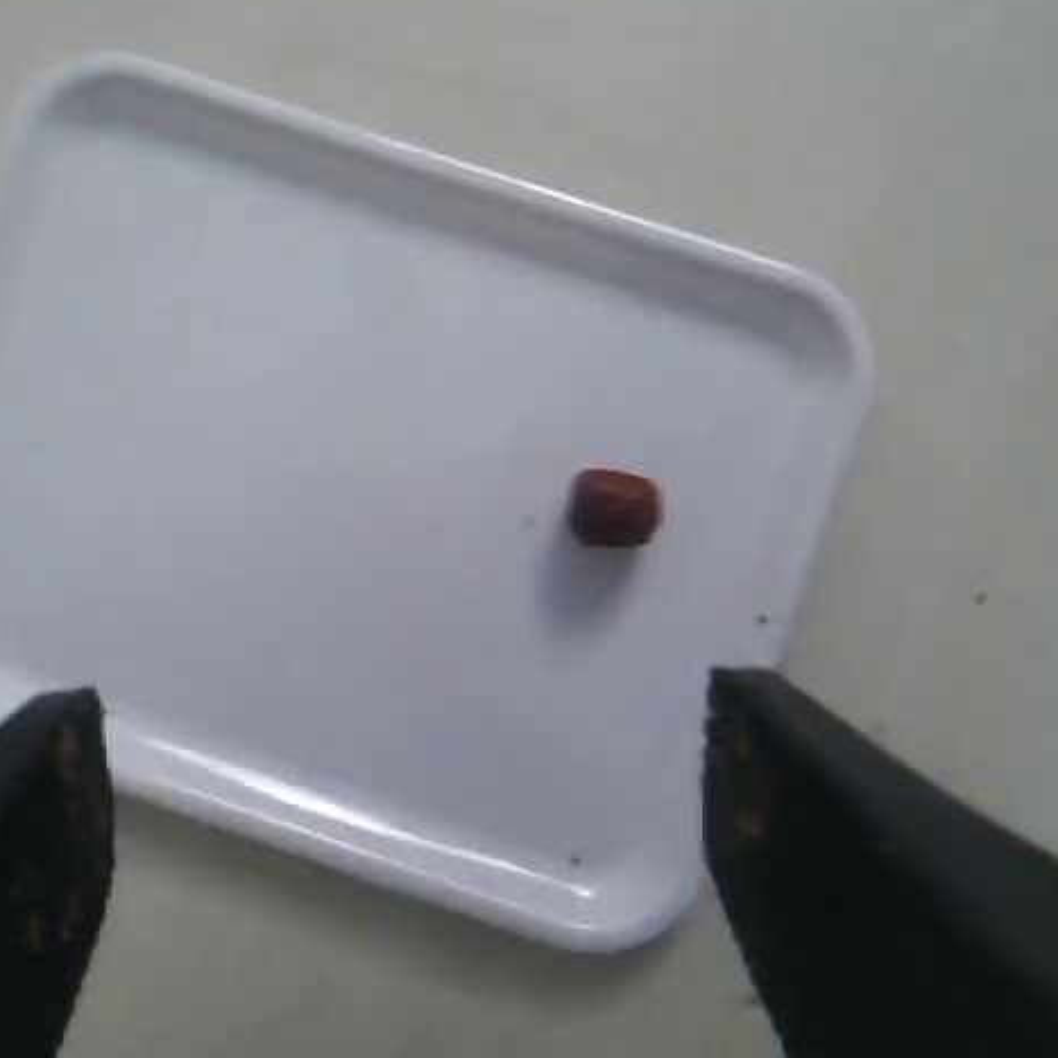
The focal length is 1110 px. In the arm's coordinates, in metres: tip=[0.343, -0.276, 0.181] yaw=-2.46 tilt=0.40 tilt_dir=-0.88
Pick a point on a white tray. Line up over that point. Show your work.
White tray: pixel (270, 377)
Where the gripper would land: (394, 607)
Gap right in the image ≈ -0.036 m
Gap up in the image ≈ 0.067 m
Image right, in the arm's axes = (cos(yaw), sin(yaw)) = (cos(-2.46), sin(-2.46)) = (-0.777, -0.630)
Image up, in the arm's axes = (-sin(yaw), cos(yaw)) = (0.630, -0.777)
Move = gap right × image right + gap up × image up = -0.036 × (-0.777, -0.630) + 0.067 × (0.630, -0.777) = (0.070, -0.029) m
Goal = tip + move = (0.343, -0.276) + (0.070, -0.029) = (0.413, -0.305) m
Length of the move = √(0.070² + (-0.029)²) = 0.076 m
Lined up before moving (within 0.02 m)? 0.076 ≥ 0.02, so no
